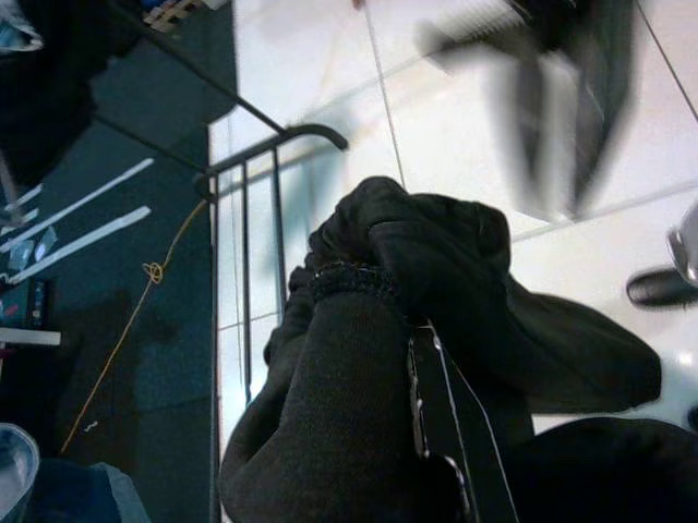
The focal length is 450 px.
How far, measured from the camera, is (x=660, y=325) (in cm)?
72.5

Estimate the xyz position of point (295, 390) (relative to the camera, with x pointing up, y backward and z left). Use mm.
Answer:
(-25, -83, 11)

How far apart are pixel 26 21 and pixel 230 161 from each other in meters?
0.606

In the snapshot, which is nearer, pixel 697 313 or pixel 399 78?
pixel 697 313

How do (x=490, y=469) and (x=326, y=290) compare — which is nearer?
(x=490, y=469)

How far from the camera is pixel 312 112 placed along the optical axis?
1246 mm

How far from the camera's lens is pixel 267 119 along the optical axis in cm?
104.9

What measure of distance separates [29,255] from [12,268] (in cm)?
11.3

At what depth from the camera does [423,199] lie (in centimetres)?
13.7

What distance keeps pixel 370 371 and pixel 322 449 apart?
0.016 meters

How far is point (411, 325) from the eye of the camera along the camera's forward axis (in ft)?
0.315

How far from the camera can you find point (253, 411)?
11.2 cm

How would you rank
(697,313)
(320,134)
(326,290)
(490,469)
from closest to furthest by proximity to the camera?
(490,469) < (326,290) < (697,313) < (320,134)

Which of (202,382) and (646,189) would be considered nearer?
(646,189)

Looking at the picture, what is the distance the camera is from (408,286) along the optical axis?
0.104 m

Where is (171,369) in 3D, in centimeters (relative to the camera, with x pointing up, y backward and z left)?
(-30.9, -120.5, 49.5)

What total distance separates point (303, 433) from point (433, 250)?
60 mm

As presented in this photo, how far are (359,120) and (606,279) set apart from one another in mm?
701

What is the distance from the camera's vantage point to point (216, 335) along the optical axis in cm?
116.0

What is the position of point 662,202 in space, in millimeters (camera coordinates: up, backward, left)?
(99, -772, -551)

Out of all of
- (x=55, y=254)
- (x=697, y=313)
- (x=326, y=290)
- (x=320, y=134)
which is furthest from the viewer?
(x=55, y=254)

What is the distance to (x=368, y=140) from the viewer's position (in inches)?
44.27
